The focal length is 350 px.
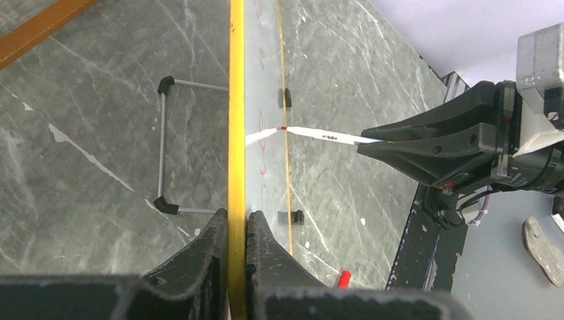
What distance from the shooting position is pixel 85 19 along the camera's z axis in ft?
1.214

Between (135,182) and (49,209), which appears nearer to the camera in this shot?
(49,209)

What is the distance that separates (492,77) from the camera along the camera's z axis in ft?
2.555

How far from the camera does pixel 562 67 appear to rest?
216 millimetres

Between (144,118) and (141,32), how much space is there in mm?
112

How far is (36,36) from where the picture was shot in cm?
32.1

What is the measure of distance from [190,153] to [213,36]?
17.3cm

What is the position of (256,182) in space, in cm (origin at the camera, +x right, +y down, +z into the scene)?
(-1.2, 1.0, 15.2)

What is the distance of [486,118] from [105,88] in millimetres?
354

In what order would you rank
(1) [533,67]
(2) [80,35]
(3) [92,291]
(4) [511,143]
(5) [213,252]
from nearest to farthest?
(3) [92,291] < (5) [213,252] < (1) [533,67] < (4) [511,143] < (2) [80,35]

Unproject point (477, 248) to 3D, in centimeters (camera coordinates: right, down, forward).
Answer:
(33.7, 15.4, 62.0)

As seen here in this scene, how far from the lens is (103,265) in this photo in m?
0.298

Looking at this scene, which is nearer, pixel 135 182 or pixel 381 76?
pixel 135 182

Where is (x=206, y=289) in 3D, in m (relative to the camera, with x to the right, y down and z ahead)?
(-0.015, 0.025, 0.066)

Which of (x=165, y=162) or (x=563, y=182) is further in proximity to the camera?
(x=165, y=162)

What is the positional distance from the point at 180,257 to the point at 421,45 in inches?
32.26

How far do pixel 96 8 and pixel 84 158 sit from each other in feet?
0.589

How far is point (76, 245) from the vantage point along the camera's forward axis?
29.2cm

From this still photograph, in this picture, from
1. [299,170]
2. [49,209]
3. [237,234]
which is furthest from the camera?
[299,170]

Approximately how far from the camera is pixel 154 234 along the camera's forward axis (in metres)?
0.334

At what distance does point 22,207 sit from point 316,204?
323mm

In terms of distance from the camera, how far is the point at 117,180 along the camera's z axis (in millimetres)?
331

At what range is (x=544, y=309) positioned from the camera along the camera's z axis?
67.7 cm
